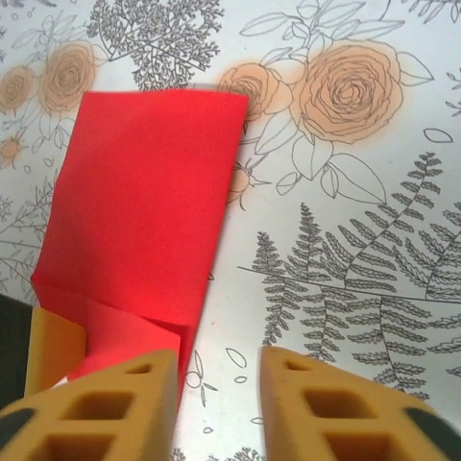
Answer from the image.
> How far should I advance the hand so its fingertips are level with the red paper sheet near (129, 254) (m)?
0.079
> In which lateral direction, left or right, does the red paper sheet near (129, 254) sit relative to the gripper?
left
